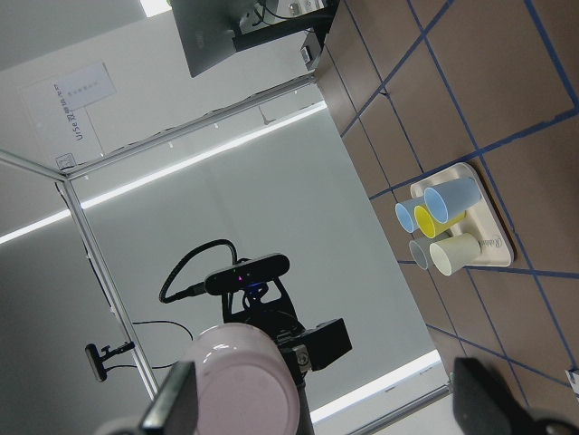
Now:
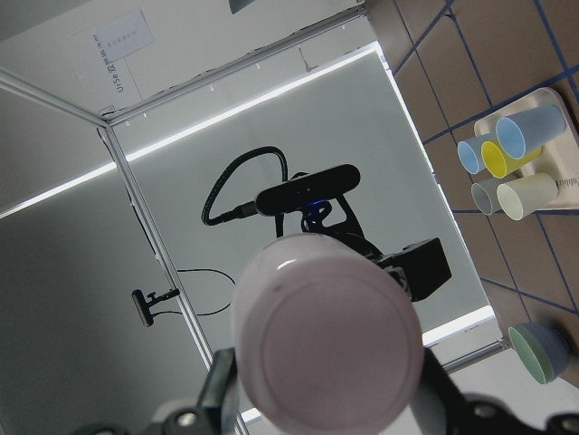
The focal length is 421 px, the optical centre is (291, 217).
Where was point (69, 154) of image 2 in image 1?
[23, 201]
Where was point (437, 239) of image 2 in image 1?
[341, 320]
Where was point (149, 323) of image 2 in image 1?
[102, 378]
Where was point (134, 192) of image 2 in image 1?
[90, 245]
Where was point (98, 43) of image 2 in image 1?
[58, 92]
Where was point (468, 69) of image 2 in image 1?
[402, 139]
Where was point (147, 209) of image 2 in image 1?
[103, 262]
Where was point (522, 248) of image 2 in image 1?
[457, 298]
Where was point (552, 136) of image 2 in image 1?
[471, 203]
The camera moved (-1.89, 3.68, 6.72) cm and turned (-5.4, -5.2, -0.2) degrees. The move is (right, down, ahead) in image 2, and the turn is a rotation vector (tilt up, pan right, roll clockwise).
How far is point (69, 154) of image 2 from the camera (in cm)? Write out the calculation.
In image 1: (23, 201)
Lens distortion: small
With the camera's turn undone = (23, 201) rotated by (5.4, 5.2, 0.2) degrees = (72, 162)
Shift in y = 162 - 154 = 8 px, too small to triangulate
Depth by eye ~ 235.6 cm
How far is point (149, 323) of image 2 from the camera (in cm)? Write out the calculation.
In image 1: (102, 378)
Lens distortion: small
With the camera's turn undone = (102, 378) rotated by (5.4, 5.2, 0.2) degrees = (151, 329)
Shift in y = 329 - 323 = 6 px, too small to triangulate
Depth by eye ~ 127.6 cm
